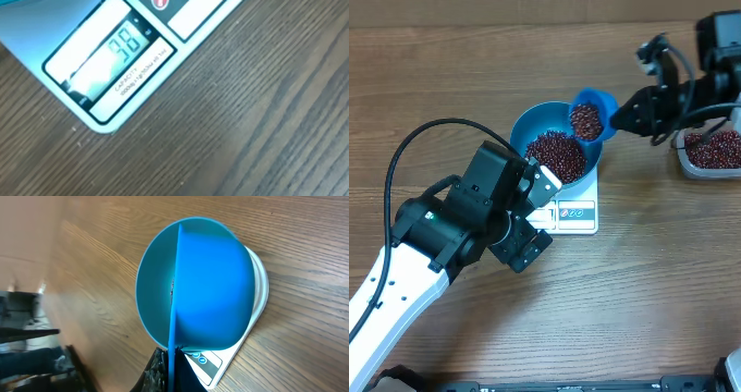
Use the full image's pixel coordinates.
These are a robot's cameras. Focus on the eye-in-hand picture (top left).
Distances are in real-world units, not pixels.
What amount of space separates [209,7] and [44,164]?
0.149m

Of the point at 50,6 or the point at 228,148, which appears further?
the point at 228,148

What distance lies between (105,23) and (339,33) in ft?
0.491

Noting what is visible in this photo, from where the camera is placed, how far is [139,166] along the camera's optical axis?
26.9 cm

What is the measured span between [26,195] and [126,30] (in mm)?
130

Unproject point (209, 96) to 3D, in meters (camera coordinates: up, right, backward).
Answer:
(0.001, 0.022, -0.271)

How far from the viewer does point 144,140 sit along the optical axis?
27.0cm

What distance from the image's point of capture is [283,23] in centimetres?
27.3

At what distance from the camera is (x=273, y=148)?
0.272 meters

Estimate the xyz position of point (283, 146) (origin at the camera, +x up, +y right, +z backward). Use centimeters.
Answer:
(-3.1, 6.9, -27.2)

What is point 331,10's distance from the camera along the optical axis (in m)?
0.274

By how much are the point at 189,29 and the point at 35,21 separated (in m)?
0.096

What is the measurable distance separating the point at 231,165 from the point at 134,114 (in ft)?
0.233

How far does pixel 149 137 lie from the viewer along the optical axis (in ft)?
0.885

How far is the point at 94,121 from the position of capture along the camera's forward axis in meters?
0.253

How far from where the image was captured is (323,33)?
27.4cm

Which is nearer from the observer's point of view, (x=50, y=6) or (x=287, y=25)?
(x=50, y=6)

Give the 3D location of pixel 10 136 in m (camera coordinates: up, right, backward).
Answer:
(-0.027, -0.112, -0.266)

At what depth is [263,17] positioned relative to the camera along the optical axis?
0.272 metres

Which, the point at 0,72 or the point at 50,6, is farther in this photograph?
the point at 0,72

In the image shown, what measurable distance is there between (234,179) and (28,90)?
0.491 ft
